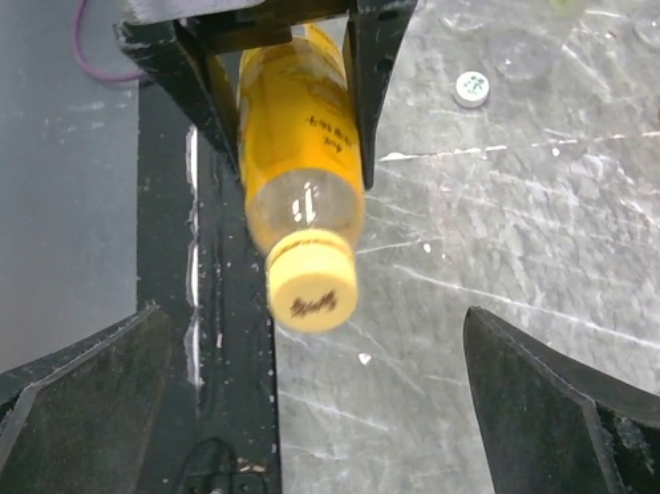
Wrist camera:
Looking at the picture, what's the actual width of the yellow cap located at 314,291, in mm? 29 millimeters
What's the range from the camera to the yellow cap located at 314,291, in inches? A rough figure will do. 7 inches
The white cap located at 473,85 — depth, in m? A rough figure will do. 0.46 meters
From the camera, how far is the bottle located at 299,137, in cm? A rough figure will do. 21 centimeters
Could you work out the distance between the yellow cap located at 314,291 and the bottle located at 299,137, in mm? 71 millimeters
